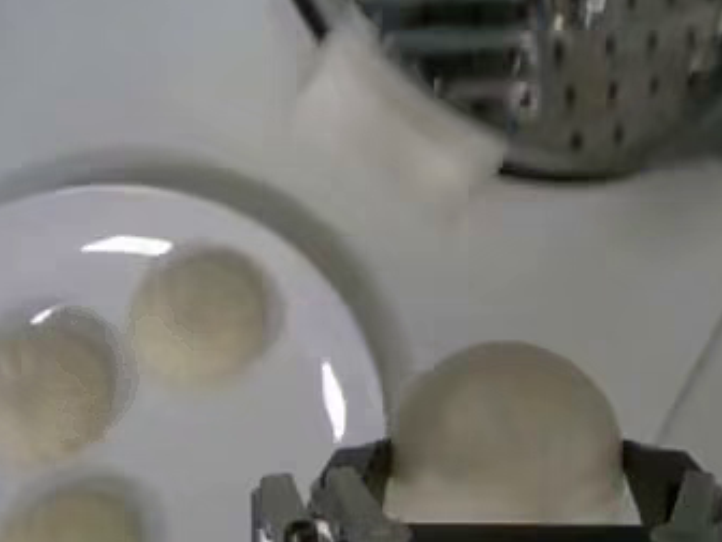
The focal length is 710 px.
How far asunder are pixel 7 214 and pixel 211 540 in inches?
9.32

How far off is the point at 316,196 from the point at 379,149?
0.199m

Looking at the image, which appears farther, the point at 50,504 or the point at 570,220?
the point at 570,220

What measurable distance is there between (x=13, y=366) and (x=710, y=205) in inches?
19.00

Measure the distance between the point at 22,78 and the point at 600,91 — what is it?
1.113ft

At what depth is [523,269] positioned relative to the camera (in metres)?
0.498

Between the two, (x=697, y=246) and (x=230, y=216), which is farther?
(x=697, y=246)

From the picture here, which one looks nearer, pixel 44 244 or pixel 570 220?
pixel 44 244

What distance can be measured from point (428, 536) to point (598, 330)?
1.270 ft

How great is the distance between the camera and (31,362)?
432 mm

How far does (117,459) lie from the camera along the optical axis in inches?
18.50

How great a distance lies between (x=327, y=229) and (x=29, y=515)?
9.85 inches

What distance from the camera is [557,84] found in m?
0.347

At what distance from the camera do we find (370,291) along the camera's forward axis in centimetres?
48.7

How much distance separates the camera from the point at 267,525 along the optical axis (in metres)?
0.156

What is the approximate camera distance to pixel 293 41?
47.4cm

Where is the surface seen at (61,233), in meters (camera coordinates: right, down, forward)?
(-0.172, -0.022, 0.446)

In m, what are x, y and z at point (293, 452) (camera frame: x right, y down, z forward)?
(-0.043, 0.122, 0.481)

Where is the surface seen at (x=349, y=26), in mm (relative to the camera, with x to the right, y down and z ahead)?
(-3, -94, 280)

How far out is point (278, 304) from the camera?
465 millimetres

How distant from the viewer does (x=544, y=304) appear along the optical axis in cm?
50.2
